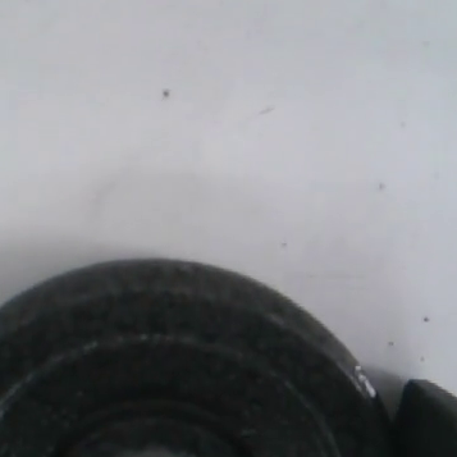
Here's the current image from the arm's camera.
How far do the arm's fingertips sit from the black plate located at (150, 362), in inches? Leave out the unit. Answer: 0.9
